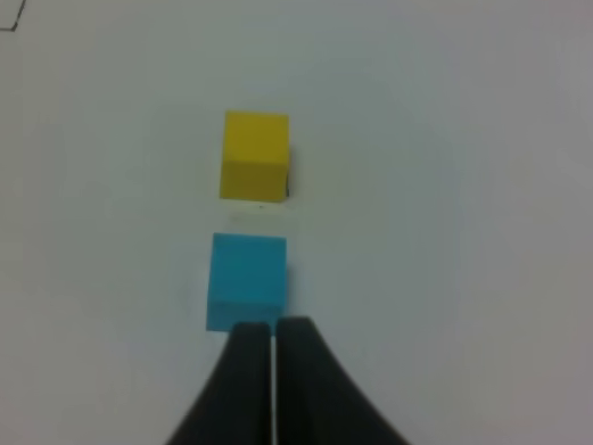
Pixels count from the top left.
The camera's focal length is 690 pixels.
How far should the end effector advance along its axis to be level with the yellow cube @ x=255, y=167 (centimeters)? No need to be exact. 28 cm.
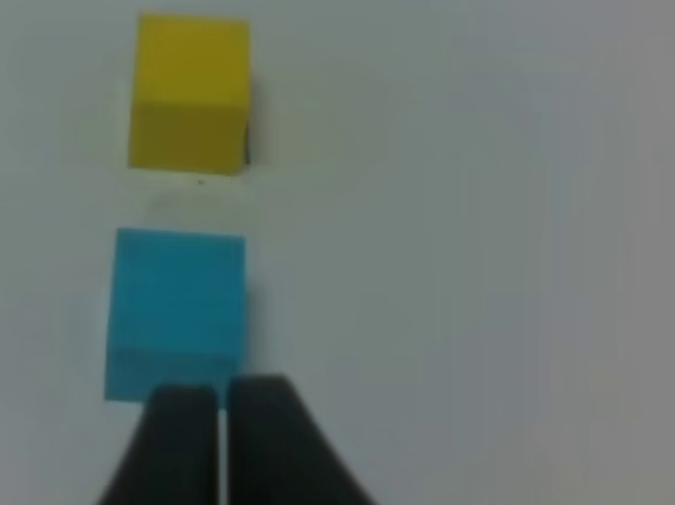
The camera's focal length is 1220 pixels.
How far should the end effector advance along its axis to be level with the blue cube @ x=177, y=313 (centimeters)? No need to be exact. 21 cm.
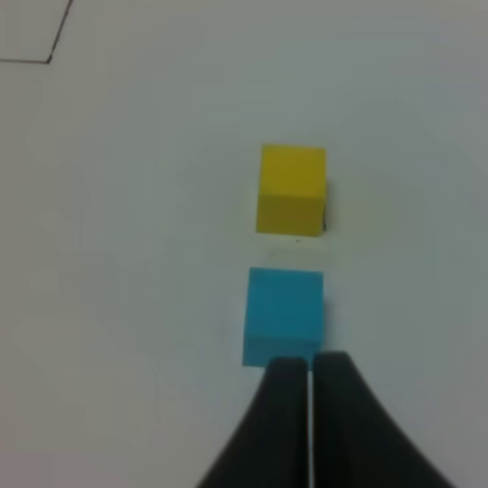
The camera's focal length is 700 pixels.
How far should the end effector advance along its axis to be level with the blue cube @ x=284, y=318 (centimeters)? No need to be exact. 21 cm.
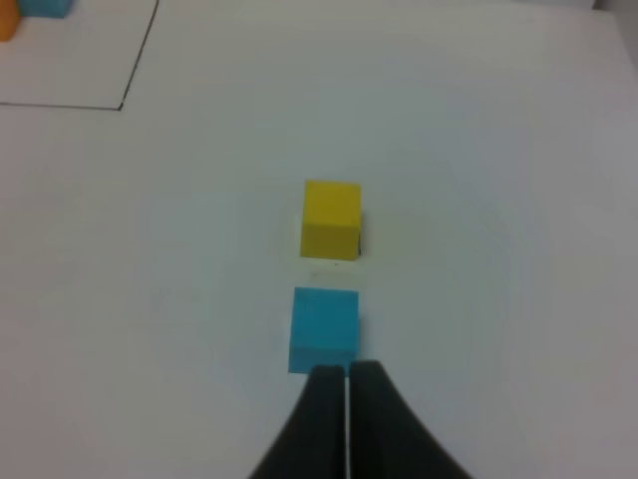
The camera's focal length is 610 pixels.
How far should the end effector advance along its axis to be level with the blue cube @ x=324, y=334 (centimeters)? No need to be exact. 21 cm.
